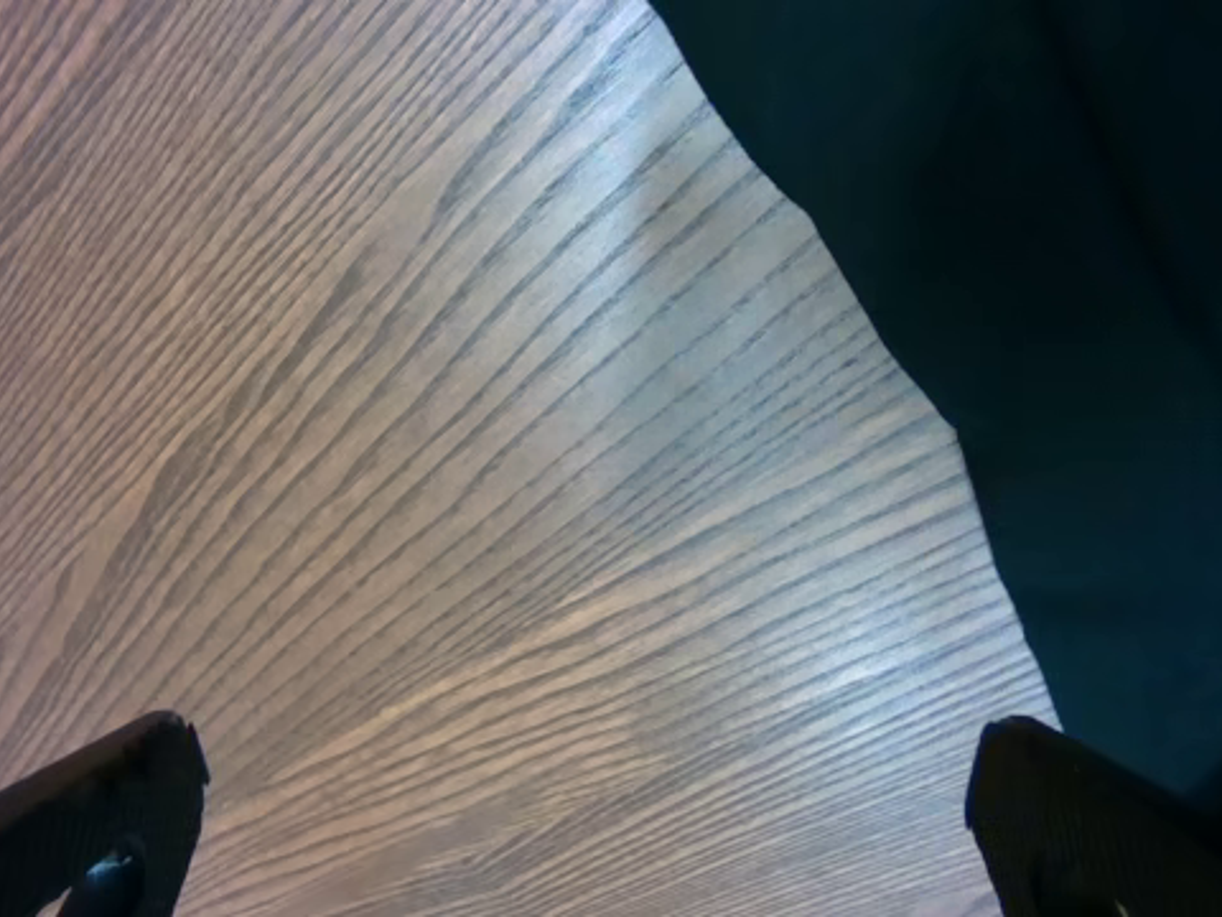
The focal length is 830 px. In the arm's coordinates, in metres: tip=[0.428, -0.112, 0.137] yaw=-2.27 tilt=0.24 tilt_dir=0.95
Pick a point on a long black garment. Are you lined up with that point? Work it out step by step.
Long black garment: pixel (1093, 177)
Spot straight below the gripper: (716, 359)
Error right in the image ≈ 0.073 m
Error up in the image ≈ 0.053 m
Image right, in the arm's axes = (cos(yaw), sin(yaw)) = (cos(-2.27), sin(-2.27)) = (-0.644, -0.765)
Image up, in the arm's axes = (-sin(yaw), cos(yaw)) = (0.765, -0.644)
Move = error right · image right + error up · image up = 0.073 · (-0.644, -0.765) + 0.053 · (0.765, -0.644) = (-0.006, -0.090) m
New position = tip + move = (0.428, -0.112) + (-0.006, -0.090) = (0.422, -0.202) m
Length of the move = √((-0.006)² + (-0.090)²) = 0.090 m
Lined up (within 0.02 m)? 0.090 ≥ 0.02, so no
